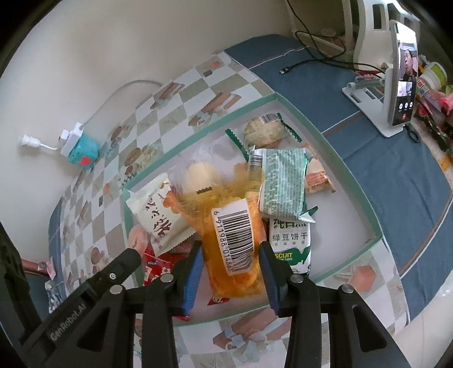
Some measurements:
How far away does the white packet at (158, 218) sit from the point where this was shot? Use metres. ~0.179 metres.
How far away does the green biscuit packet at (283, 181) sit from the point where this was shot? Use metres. ~0.139 metres.
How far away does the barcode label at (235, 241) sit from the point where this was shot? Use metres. ~0.118 metres.
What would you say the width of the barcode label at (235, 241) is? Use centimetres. ~2.5 centimetres.
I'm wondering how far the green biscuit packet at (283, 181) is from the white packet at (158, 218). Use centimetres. ~13.3 centimetres.
